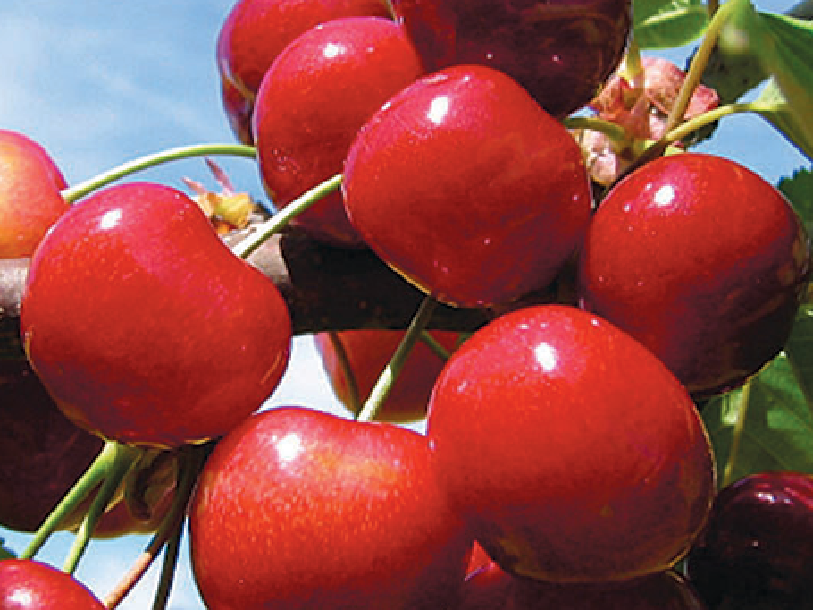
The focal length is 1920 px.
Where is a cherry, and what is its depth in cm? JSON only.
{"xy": [569, 449], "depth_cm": 14.7}
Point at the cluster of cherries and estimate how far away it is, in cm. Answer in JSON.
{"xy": [336, 508], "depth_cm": 15.4}
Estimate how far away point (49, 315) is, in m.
0.16
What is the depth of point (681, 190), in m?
0.16
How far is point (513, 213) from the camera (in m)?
0.16
